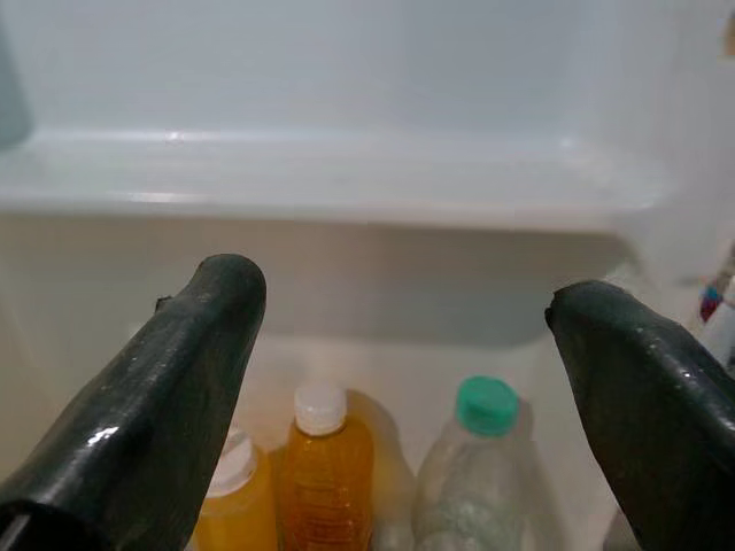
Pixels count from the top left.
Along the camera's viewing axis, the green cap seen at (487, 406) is 212 millimeters out.
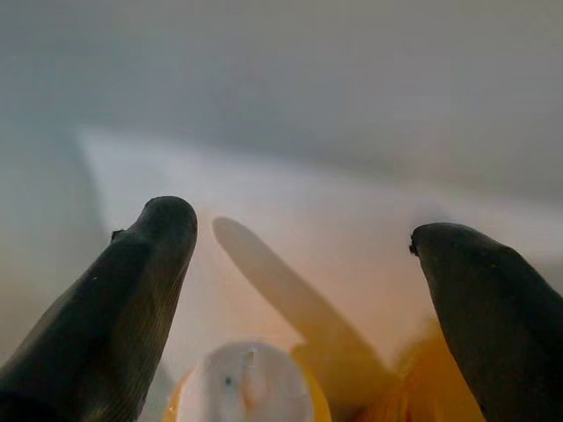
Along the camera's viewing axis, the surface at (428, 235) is 96 millimeters out.
